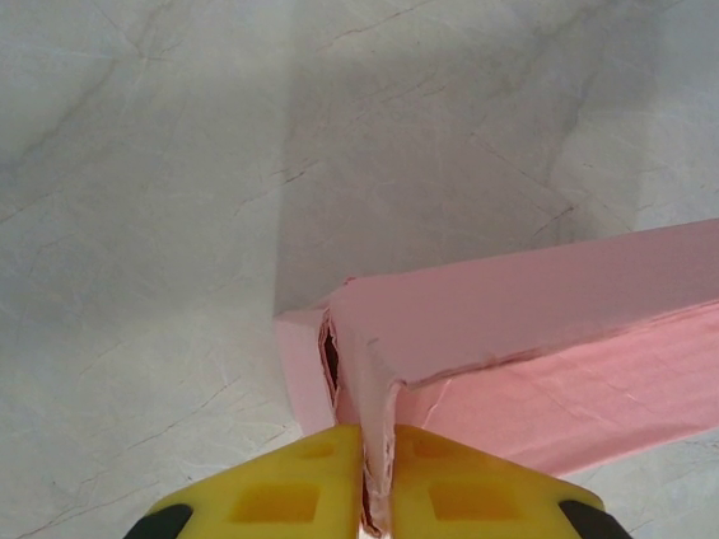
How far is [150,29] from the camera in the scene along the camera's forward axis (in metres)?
0.186

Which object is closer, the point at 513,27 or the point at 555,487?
the point at 555,487

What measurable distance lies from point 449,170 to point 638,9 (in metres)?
0.138

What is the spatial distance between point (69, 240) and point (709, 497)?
0.301 meters

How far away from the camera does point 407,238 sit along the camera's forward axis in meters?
0.206

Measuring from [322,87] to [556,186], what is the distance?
113 mm

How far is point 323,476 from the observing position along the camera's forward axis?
0.071m

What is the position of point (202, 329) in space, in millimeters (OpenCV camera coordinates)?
(-57, 22, 184)

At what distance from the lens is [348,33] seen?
0.205 metres

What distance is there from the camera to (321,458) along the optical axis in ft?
0.252

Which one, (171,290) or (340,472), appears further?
(171,290)

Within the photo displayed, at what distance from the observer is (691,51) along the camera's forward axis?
9.88 inches

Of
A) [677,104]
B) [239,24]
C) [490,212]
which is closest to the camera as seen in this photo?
[239,24]

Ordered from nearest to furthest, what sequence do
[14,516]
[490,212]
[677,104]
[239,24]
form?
[14,516] → [239,24] → [490,212] → [677,104]

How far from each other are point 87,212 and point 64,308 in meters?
0.034

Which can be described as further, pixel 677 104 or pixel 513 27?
pixel 677 104

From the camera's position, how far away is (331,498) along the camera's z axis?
65mm

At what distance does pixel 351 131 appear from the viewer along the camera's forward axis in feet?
0.665

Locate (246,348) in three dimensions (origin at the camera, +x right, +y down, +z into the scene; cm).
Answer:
(-4.2, 3.0, 18.7)

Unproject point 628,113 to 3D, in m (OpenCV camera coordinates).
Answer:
(0.131, -0.076, 0.238)

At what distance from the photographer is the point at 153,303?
180 millimetres

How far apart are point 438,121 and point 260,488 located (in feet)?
0.581

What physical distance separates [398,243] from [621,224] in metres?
0.112
